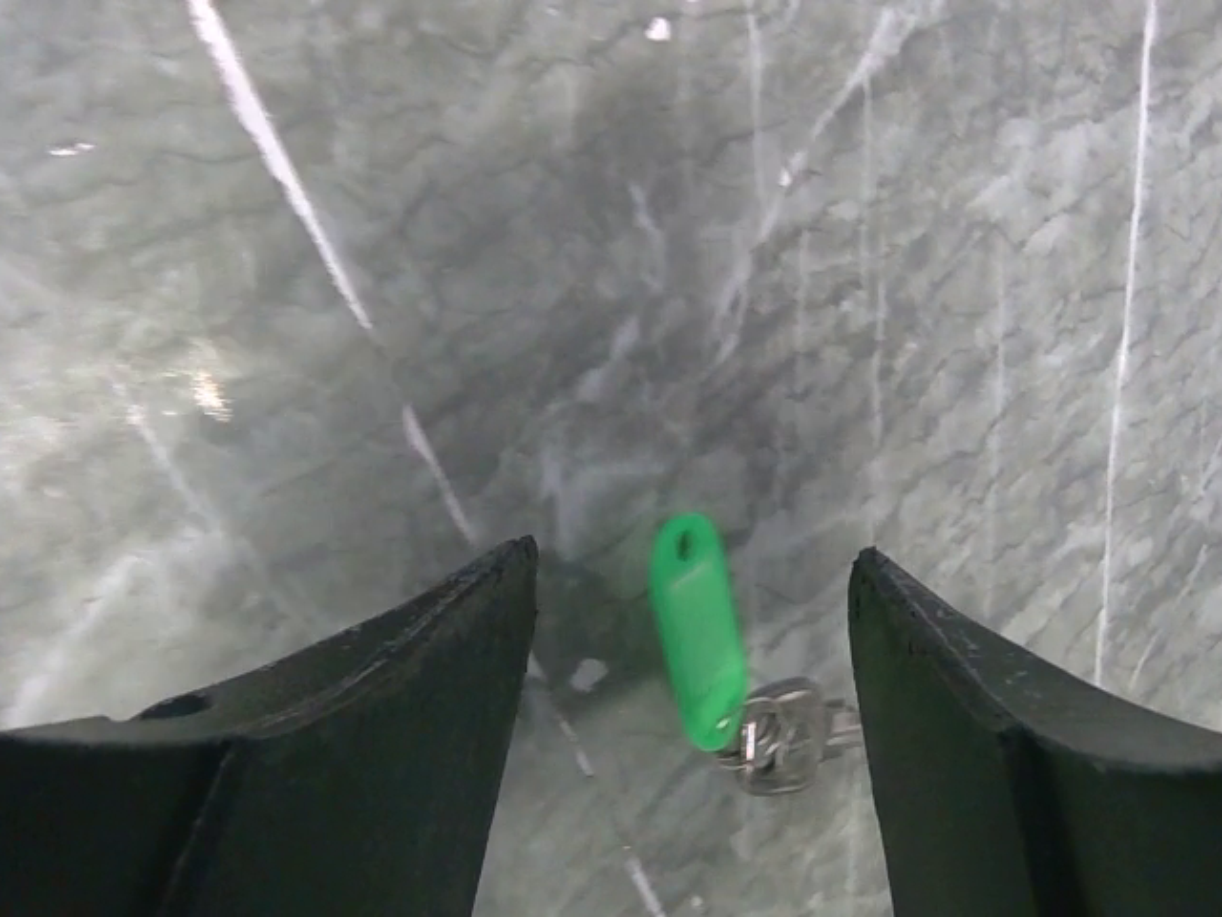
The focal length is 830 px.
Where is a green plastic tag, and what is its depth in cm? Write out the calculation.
Position in the image: (692, 597)
Edges: (676, 516), (722, 748)
Apparent size = √((722 − 676)² + (748 − 516)²) = 237 px
Physical size ≈ 4.9 cm
Depth = focal length × physical size / apparent size = 830 × 4.9 / 237 = 17.2 cm
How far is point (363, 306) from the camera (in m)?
0.136
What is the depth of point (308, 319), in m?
0.133
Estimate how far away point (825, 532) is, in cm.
17.9
